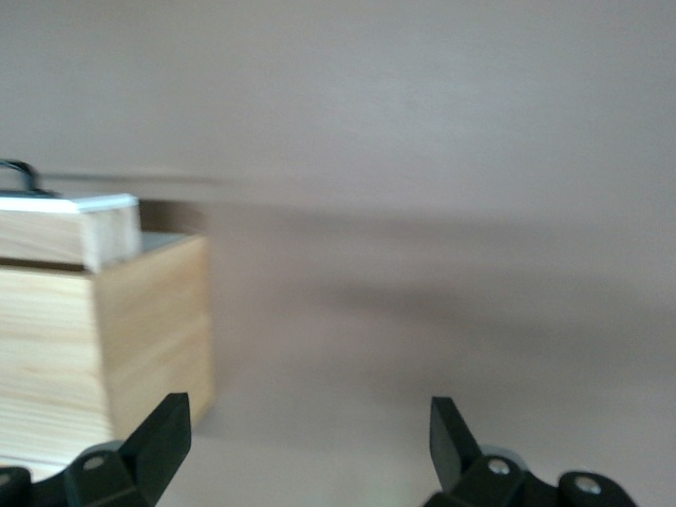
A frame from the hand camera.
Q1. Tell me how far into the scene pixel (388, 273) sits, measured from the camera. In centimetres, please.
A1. 51.5 centimetres.

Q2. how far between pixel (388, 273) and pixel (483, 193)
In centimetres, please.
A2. 14.7 centimetres.

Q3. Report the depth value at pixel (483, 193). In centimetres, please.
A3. 46.9 centimetres.

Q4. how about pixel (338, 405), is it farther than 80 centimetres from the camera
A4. No.

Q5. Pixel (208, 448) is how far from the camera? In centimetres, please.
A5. 64.1 centimetres.

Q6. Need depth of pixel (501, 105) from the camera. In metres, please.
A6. 0.443 metres.

